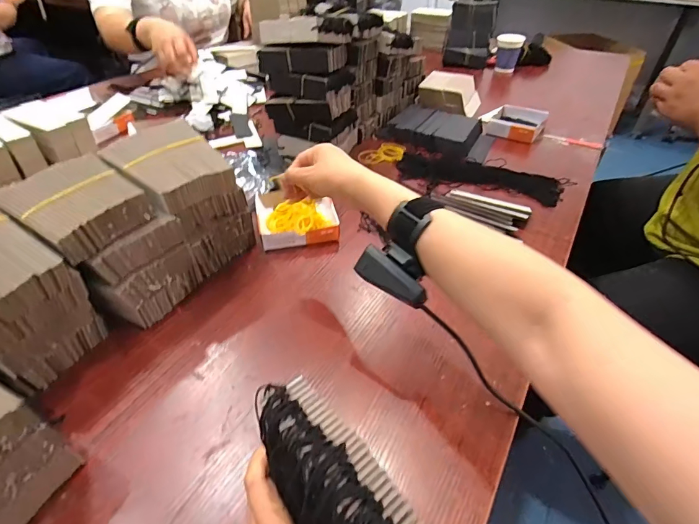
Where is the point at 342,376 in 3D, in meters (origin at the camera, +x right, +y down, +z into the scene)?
(-0.007, 0.119, 0.413)

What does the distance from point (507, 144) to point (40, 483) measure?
0.916m

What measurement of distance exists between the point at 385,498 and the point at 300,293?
321mm

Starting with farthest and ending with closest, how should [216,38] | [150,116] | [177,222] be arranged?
[216,38], [150,116], [177,222]

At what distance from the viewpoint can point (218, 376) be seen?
411 millimetres

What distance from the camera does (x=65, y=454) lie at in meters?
0.320

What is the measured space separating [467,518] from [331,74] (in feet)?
2.125

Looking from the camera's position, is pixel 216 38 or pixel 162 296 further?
pixel 216 38

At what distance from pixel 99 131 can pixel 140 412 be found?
0.688 m

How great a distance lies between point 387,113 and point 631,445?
0.814 metres

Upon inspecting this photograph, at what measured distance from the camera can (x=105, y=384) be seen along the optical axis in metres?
0.396

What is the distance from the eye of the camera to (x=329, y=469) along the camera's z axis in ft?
0.703

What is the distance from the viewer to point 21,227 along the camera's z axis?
14.16 inches

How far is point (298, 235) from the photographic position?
1.834ft

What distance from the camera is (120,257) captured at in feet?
1.293

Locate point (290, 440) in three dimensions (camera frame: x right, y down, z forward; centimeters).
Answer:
(-3.4, 10.2, 22.9)

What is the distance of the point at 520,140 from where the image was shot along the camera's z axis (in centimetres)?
84.5

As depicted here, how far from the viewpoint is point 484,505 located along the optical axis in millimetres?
323

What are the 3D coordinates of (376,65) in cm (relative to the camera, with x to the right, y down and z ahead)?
(5.5, -39.8, 80.9)

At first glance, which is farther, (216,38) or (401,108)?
(216,38)

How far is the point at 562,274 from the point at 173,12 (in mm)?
1403

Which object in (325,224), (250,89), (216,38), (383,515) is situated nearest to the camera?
(383,515)

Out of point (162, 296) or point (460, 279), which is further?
point (162, 296)
